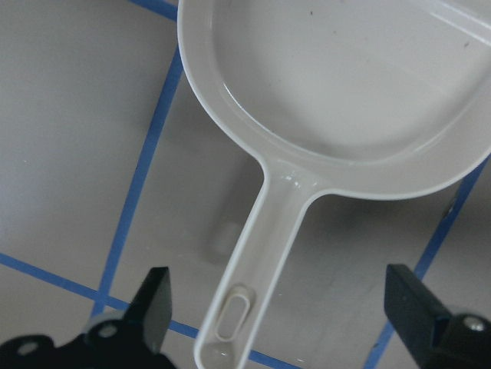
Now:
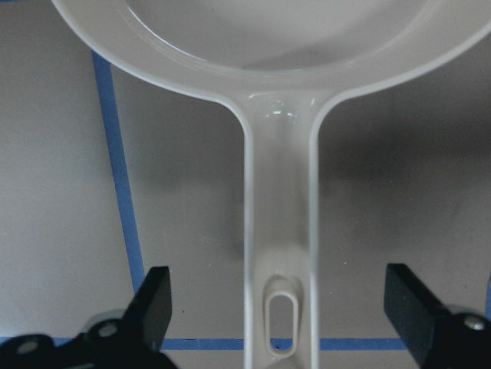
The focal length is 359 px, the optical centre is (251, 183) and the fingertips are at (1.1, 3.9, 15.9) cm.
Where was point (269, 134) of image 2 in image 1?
[278, 190]
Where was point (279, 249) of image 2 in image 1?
[251, 266]
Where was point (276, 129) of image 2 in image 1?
[284, 188]
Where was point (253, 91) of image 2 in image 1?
[280, 157]
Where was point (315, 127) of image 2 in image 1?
[309, 201]
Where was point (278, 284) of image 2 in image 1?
[241, 289]
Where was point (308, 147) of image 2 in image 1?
[299, 212]
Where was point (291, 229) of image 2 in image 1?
[265, 257]
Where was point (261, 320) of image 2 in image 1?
[219, 309]
